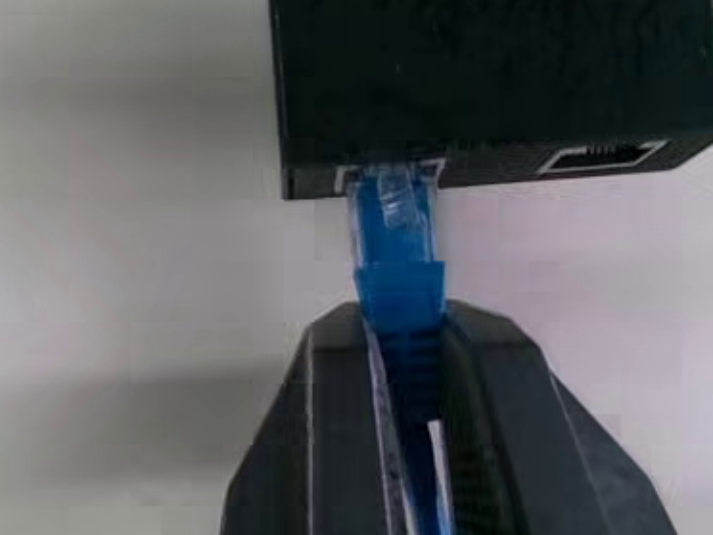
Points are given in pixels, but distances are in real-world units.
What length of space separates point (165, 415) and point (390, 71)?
0.06 m

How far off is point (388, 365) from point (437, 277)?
0.01 meters

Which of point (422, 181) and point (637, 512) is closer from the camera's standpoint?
point (637, 512)

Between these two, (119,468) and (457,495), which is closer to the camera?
(457,495)

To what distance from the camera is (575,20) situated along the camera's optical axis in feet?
0.28

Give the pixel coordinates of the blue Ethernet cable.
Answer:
(395, 255)

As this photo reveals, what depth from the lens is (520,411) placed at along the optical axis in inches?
2.80

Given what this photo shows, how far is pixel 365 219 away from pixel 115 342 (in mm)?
45

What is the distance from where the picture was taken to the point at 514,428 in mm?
69

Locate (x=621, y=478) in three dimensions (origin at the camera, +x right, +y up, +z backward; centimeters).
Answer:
(2.3, -1.9, -6.7)

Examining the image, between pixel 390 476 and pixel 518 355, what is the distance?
22 millimetres

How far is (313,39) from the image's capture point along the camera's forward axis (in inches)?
3.27

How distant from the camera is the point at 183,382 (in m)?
0.11

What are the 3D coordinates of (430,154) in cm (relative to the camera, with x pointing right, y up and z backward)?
(0.8, 1.2, -8.4)

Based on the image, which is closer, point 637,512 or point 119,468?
point 637,512

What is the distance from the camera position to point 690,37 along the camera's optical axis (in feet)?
0.28

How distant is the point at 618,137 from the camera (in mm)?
86

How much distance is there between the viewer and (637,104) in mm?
86
